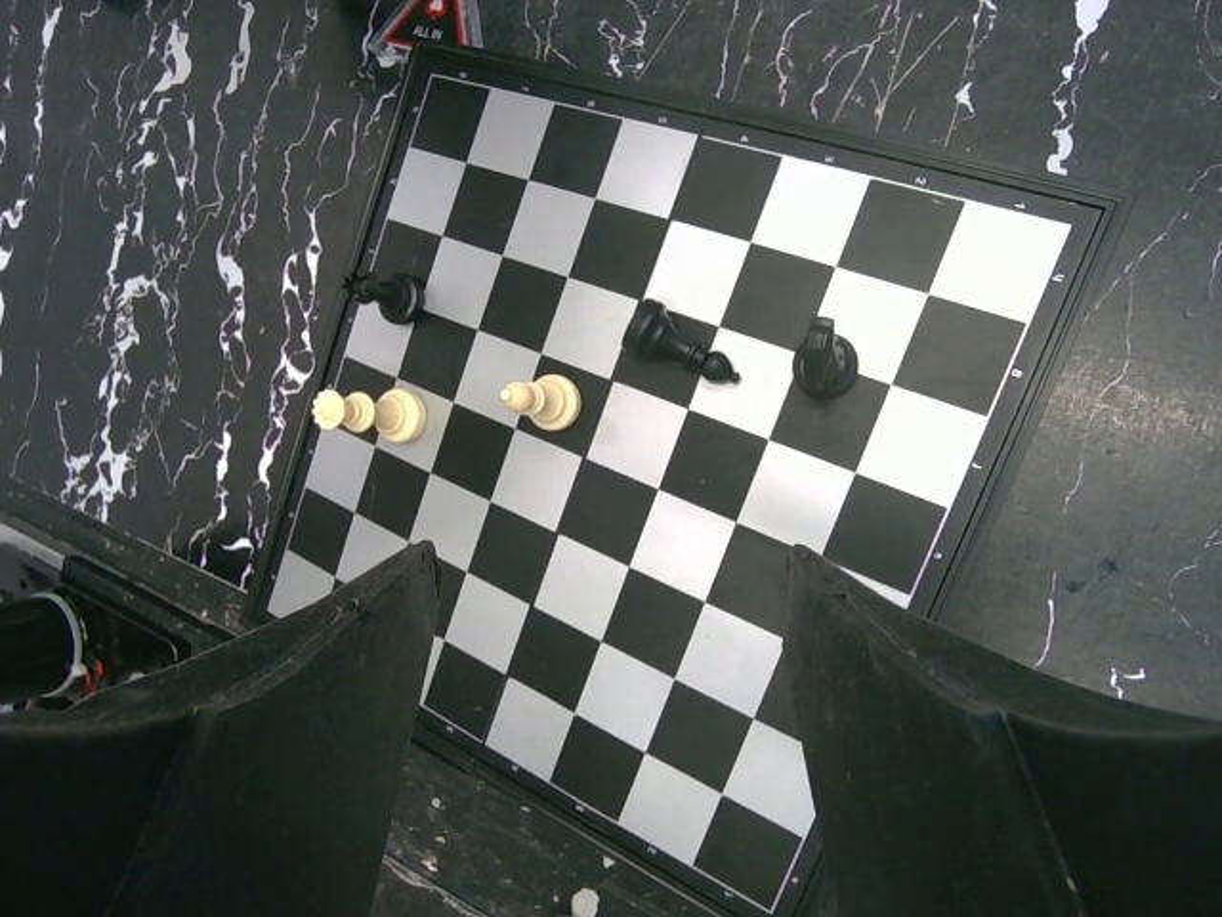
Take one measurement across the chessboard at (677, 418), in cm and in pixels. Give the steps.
Physical size ≈ 30.3 cm
Opposite edges: (563, 806), (764, 124)
Size in pixels = √((764 − 563)² + (806 − 124)²) = 711 px
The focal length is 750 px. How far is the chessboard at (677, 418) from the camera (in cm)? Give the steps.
Depth = focal length × physical size / size in pixels = 750 × 30.3 / 711 = 32.0 cm
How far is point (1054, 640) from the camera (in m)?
0.278
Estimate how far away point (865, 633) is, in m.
0.098
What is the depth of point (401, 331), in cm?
36.3
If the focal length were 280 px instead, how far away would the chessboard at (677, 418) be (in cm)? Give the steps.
Depth = focal length × physical size / size in pixels = 280 × 30.3 / 711 = 11.9 cm
